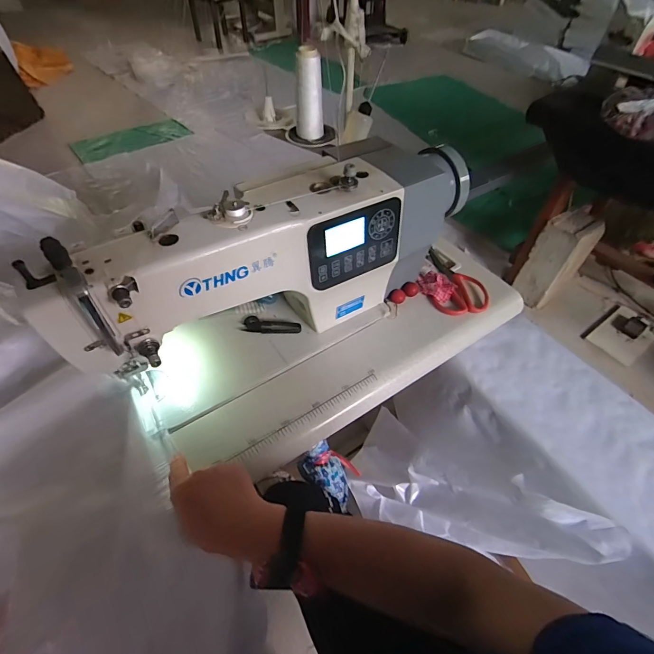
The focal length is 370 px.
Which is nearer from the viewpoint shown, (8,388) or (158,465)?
(158,465)

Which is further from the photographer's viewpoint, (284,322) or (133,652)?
(284,322)

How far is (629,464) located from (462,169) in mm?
640

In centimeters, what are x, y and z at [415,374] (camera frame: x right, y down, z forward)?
(14.3, 7.6, 60.5)

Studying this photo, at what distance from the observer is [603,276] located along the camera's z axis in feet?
5.850

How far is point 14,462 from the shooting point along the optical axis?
457 millimetres

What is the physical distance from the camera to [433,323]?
645 mm

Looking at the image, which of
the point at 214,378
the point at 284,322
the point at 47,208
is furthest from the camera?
the point at 47,208

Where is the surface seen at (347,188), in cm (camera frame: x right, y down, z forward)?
(2.7, -18.2, 49.3)

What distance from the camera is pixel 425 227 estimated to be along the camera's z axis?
0.632 metres

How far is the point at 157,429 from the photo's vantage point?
1.680 ft

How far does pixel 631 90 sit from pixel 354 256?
1338 mm

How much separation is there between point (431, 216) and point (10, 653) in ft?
2.433

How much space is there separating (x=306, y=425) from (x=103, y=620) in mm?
298

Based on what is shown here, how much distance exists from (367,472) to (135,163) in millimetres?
2451

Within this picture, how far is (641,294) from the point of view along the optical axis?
1.701m

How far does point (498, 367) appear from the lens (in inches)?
33.90

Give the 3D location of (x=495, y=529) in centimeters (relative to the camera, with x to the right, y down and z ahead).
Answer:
(35.1, 42.1, 77.9)

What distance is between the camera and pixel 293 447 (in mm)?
521

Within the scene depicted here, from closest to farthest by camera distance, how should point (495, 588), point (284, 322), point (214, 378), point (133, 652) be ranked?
point (495, 588) → point (133, 652) → point (214, 378) → point (284, 322)

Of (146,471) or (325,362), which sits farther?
(325,362)

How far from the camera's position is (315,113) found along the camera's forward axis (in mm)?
837

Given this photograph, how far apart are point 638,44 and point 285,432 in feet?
5.771
